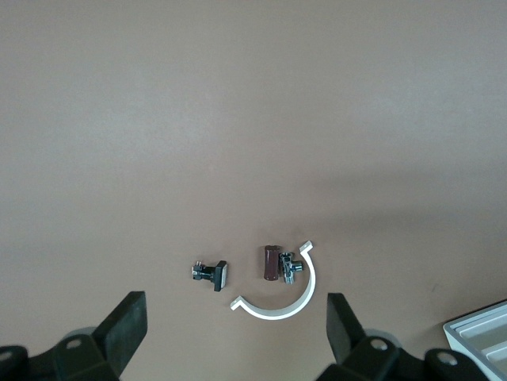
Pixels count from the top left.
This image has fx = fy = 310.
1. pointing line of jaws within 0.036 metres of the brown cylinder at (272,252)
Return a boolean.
False
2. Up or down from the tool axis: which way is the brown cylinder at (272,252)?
It's down in the gripper's frame.
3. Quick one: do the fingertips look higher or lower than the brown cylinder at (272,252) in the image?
In the image, the fingertips appear lower than the brown cylinder at (272,252).
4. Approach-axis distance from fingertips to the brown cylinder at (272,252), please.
About 399 millimetres, forward only.
